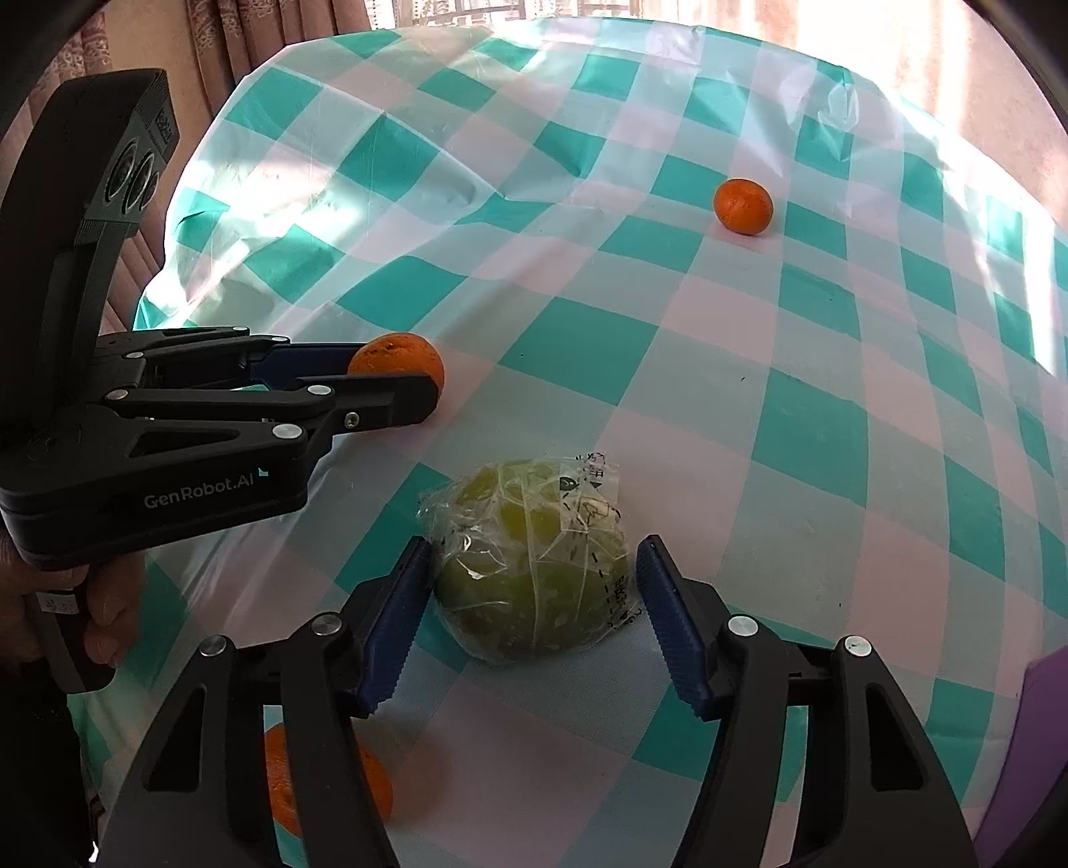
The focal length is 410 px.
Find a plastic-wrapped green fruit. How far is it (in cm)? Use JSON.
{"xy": [534, 567], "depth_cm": 9.1}
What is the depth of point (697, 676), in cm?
6.5
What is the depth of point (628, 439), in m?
0.15
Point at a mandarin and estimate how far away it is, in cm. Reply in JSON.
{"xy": [743, 205], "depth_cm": 22.1}
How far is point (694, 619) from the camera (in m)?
0.08
